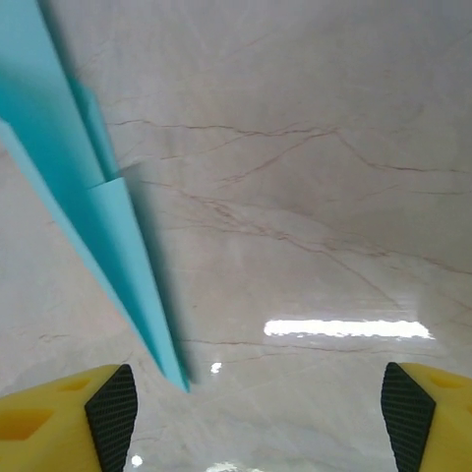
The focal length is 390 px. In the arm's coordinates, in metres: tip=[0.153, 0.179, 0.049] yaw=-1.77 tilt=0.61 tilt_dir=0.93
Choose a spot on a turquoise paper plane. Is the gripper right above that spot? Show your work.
Turquoise paper plane: pixel (45, 117)
Going straight down, the gripper lands at: (324, 320)
Gap right in the picture ~ -0.140 m
Gap up in the picture ~ 0.072 m
Picture right, in the arm's axes = (cos(yaw), sin(yaw)) = (cos(-1.77), sin(-1.77)) = (-0.198, -0.980)
Picture up, in the arm's axes = (-sin(yaw), cos(yaw)) = (0.980, -0.198)
Move = gap right * picture right + gap up * picture up = -0.140 * (-0.198, -0.980) + 0.072 * (0.980, -0.198) = (0.098, 0.123) m
Goal = tip + move = (0.153, 0.179) + (0.098, 0.123) = (0.251, 0.302) m
Length of the move = sqrt(0.098**2 + 0.123**2) = 0.157 m
Lined up (within 0.02 m)? 0.157 >= 0.02, so no
